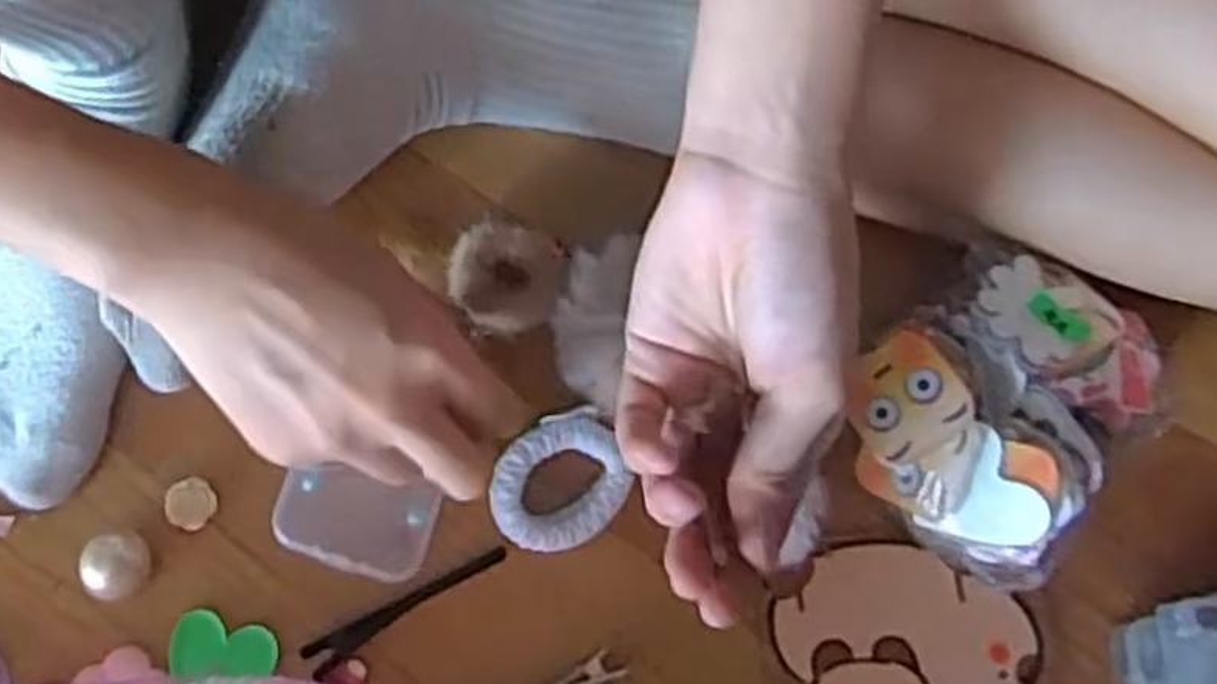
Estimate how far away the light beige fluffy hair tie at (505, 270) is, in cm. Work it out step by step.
Edge pixels: (444, 272), (566, 271)
True span ≈ 4.7 cm
Apparent span = √((566 − 444)² + (272 − 271)²) = 122 px
Focal length ≈ 1080 px
Distance = focal length × true span ÷ apparent span = 1080 × 4.7 ÷ 122 = 41.6 cm
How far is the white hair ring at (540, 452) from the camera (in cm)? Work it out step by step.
Edge pixels: (490, 513), (621, 455)
True span ≈ 5.2 cm
Apparent span = √((621 − 490)² + (513 − 455)²) = 143 px
Distance = focal length × true span ÷ apparent span = 1080 × 5.2 ÷ 143 = 39.3 cm
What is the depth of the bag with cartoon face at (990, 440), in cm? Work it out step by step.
Edge pixels: (1084, 280), (911, 535)
True span ≈ 11.1 cm
Apparent span = √((1084 − 911)² + (535 − 280)²) = 308 px
Distance = focal length × true span ÷ apparent span = 1080 × 11.1 ÷ 308 = 38.9 cm
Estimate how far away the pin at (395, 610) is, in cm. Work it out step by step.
Edge pixels: (310, 674), (503, 545)
True span ≈ 8.2 cm
Apparent span = √((503 − 310)² + (674 − 545)²) = 232 px
Distance = focal length × true span ÷ apparent span = 1080 × 8.2 ÷ 232 = 38.2 cm
